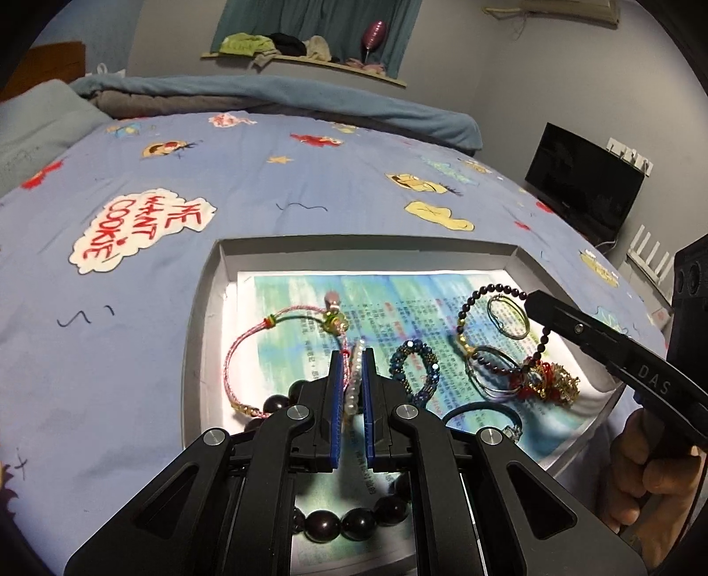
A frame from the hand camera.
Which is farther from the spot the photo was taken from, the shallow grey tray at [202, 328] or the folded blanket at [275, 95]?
folded blanket
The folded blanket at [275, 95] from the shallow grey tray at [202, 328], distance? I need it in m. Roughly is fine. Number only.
0.98
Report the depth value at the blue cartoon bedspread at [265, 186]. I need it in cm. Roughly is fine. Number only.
31
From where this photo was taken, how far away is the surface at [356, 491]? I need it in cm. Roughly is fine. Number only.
10
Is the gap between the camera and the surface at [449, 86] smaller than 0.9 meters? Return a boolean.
False
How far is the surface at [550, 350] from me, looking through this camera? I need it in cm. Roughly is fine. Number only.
19
